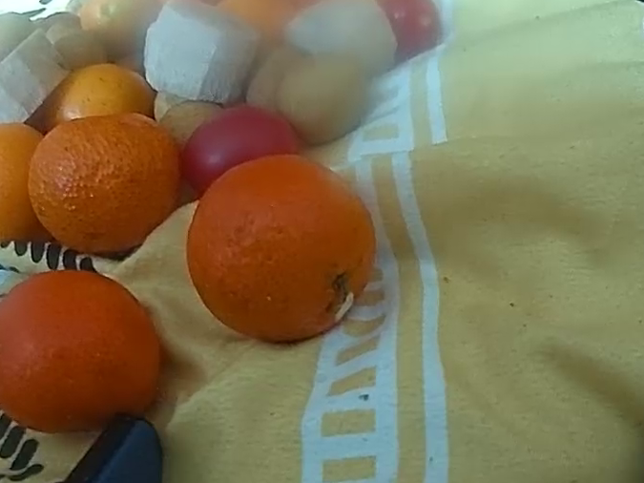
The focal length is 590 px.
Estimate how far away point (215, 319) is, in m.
0.12
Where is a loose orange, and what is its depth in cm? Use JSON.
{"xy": [73, 351], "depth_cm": 10.0}
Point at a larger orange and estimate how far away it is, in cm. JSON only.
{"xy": [280, 248], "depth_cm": 10.6}
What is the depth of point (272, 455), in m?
0.10
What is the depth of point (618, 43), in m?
0.15
